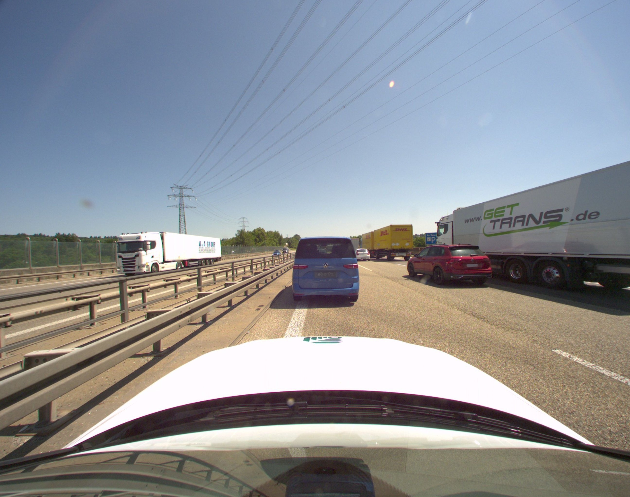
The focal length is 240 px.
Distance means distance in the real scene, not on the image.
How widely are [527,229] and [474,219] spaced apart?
9.84 ft

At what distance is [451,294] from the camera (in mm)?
7484

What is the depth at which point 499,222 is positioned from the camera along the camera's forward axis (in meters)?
10.4

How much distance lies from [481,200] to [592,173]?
178 inches

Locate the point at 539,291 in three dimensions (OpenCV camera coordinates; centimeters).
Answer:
(710, 142, 761)

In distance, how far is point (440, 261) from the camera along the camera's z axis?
9328mm

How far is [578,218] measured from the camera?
7.24m

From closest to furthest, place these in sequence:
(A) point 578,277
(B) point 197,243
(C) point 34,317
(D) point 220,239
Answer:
1. (C) point 34,317
2. (A) point 578,277
3. (B) point 197,243
4. (D) point 220,239

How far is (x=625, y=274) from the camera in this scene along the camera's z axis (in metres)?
6.38

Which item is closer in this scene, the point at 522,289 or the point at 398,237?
the point at 522,289

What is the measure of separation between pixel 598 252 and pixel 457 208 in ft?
25.4

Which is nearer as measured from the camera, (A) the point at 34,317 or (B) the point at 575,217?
(A) the point at 34,317

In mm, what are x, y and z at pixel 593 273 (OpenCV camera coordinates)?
(8264, 774, 7105)

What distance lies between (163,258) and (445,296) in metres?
24.9

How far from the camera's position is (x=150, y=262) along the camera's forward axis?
21.9m

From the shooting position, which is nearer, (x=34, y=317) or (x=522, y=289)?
(x=34, y=317)

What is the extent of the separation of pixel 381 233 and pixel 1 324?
29.4 meters

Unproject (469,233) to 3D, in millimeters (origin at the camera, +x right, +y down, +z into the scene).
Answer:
(7899, -712, 12363)

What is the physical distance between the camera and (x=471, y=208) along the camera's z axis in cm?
1222

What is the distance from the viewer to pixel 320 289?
20.1 feet

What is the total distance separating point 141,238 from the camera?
2205 cm

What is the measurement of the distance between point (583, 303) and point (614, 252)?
1.79 m

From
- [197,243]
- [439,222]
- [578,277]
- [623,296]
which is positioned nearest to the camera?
[623,296]
